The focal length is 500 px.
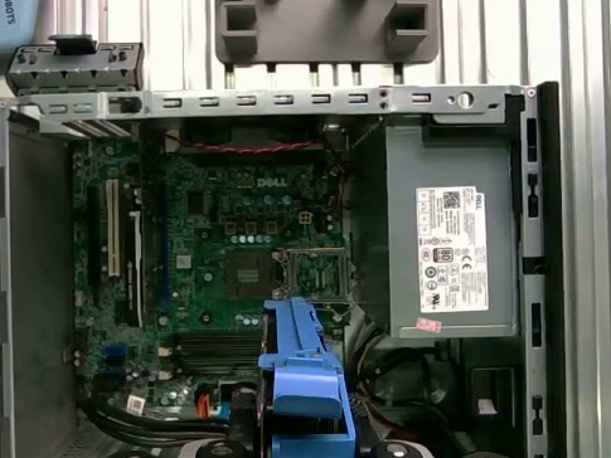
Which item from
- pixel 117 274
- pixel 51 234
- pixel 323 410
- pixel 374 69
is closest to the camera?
pixel 323 410

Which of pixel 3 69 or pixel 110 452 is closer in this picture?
pixel 110 452

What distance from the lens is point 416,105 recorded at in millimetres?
298

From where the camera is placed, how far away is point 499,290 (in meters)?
0.318

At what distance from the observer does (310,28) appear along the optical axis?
455mm

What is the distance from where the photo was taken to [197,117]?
0.949ft

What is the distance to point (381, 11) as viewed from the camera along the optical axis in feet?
1.513

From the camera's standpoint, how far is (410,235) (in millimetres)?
314

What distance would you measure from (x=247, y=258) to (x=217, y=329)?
69 millimetres

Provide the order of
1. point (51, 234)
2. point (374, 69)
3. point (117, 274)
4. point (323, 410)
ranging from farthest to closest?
1. point (374, 69)
2. point (117, 274)
3. point (51, 234)
4. point (323, 410)

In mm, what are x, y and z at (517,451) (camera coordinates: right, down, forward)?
(134, 141, 328)

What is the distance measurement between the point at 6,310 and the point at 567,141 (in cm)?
48.7

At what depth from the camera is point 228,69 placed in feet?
1.500

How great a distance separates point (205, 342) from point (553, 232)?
0.952 ft

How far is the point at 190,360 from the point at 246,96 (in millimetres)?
256

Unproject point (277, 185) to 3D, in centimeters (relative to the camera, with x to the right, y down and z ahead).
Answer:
(-2.5, -3.9, 44.8)

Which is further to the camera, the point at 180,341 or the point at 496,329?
the point at 180,341

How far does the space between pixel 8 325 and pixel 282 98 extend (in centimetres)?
21.4

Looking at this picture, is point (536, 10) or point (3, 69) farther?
point (536, 10)

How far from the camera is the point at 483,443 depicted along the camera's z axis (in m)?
0.423

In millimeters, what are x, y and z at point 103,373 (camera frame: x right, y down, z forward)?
(-179, 128, 432)

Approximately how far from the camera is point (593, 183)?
0.485m

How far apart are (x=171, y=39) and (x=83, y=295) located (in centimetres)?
24.9
